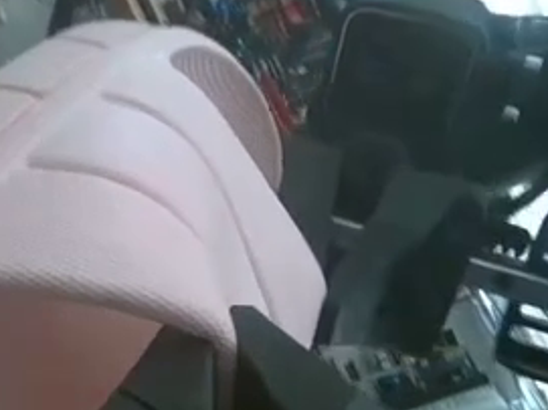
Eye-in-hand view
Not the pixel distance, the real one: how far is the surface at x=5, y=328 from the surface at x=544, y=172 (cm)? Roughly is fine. 23cm
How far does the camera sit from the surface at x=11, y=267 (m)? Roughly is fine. 0.09m
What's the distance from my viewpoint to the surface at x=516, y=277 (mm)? 232mm
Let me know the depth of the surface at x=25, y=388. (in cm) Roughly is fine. 14cm
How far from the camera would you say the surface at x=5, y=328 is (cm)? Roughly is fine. 14cm
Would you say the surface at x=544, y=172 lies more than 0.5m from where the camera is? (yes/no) no
